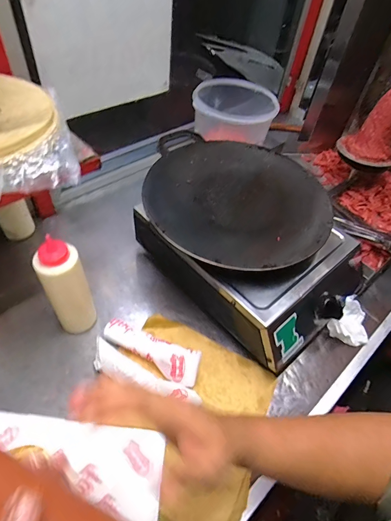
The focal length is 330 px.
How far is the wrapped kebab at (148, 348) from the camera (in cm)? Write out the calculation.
Edges: (103, 332), (197, 371)
Real size ≈ 16.6 cm
Size in pixels = sqrt((197 - 103)^2 + (371 - 332)^2) = 102 px
Depth = focal length * real size / size in pixels = 330 * 16.6 / 102 = 53.7 cm
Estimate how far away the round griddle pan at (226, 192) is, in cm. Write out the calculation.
Edges: (142, 184), (331, 230)
Real size ≈ 34.9 cm
Size in pixels = sqrt((331 - 142)^2 + (230 - 184)^2) = 195 px
Depth = focal length * real size / size in pixels = 330 * 34.9 / 195 = 59.1 cm
